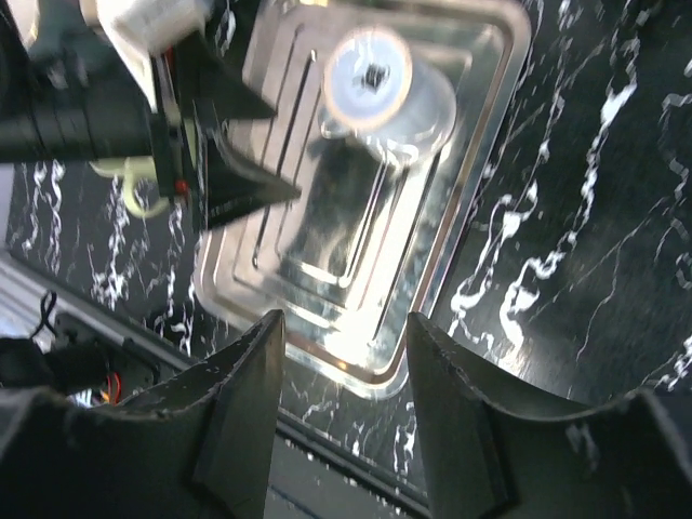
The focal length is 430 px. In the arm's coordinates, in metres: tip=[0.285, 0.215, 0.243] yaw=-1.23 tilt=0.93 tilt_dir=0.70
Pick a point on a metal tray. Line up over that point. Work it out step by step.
Metal tray: at (354, 256)
Spot straight below the gripper: (466, 281)
Offset right in the image ≈ -0.102 m
Offset up in the image ≈ 0.020 m
Image right, in the arm's axes = (cos(yaw), sin(yaw)) = (cos(-1.23), sin(-1.23)) = (0.334, -0.942)
Image up, in the arm's axes = (-sin(yaw), cos(yaw)) = (0.942, 0.334)
Move = offset right * image right + offset up * image up = -0.102 * (0.334, -0.942) + 0.020 * (0.942, 0.334) = (-0.015, 0.103) m
Goal = tip + move = (0.285, 0.215) + (-0.015, 0.103) = (0.270, 0.318) m
Length of the move = sqrt((-0.015)^2 + 0.103^2) = 0.104 m
Lined up to begin with (within 0.02 m)? 0.104 >= 0.02, so no
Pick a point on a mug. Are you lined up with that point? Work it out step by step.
Mug: at (387, 97)
Spot straight below the gripper: (466, 281)
Offset right in the image ≈ -0.031 m
Offset up in the image ≈ 0.125 m
Image right, in the arm's axes = (cos(yaw), sin(yaw)) = (cos(-1.23), sin(-1.23)) = (0.334, -0.942)
Image up, in the arm's axes = (-sin(yaw), cos(yaw)) = (0.942, 0.334)
Move = offset right * image right + offset up * image up = -0.031 * (0.334, -0.942) + 0.125 * (0.942, 0.334) = (0.107, 0.071) m
Goal = tip + move = (0.285, 0.215) + (0.107, 0.071) = (0.392, 0.286) m
Length of the move = sqrt(0.107^2 + 0.071^2) = 0.128 m
Lined up (within 0.02 m)? 0.128 >= 0.02, so no
